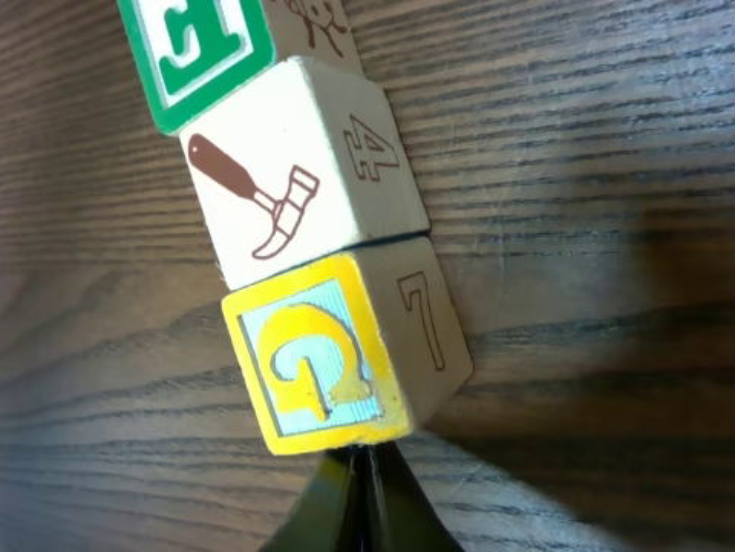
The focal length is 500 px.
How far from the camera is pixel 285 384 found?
0.283 ft

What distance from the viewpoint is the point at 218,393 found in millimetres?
136

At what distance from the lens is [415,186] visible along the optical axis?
9.9 cm

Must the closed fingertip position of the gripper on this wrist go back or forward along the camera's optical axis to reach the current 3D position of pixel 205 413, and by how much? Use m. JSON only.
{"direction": "forward", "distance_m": 0.044}

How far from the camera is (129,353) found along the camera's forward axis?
0.499 feet

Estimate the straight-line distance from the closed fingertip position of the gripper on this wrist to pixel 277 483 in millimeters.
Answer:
46

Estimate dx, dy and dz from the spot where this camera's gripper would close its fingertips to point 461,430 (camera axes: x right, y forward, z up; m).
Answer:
(0.021, 0.008, 0.003)

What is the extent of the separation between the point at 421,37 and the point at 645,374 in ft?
0.241

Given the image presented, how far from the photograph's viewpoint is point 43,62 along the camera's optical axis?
15.3 centimetres

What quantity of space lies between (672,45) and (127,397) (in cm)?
16.4

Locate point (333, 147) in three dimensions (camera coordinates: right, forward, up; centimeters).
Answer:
(-0.5, 7.7, 2.0)

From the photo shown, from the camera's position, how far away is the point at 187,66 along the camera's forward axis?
8.6cm

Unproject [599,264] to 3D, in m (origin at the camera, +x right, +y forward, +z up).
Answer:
(0.040, 0.086, 0.002)

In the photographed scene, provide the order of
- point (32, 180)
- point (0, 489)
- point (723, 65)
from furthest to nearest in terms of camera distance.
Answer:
point (0, 489) → point (32, 180) → point (723, 65)

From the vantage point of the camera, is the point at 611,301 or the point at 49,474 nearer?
the point at 611,301

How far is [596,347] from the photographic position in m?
0.088

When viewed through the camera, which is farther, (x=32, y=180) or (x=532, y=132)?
(x=32, y=180)

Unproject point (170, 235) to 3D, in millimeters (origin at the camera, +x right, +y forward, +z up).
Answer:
(-54, 136, 11)

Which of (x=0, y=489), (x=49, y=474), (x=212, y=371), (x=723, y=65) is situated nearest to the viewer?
(x=723, y=65)

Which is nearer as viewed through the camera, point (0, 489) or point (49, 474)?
point (49, 474)

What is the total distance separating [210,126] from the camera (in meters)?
0.086

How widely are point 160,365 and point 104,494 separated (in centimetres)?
6.2

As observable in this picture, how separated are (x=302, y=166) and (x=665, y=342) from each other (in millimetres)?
66

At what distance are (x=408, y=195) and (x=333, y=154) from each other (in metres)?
0.023

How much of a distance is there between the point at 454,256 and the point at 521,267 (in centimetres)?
1.3

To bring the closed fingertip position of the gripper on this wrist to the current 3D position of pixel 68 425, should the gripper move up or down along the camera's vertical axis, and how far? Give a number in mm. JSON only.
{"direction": "down", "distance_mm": 19}

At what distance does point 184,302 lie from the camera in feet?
0.449
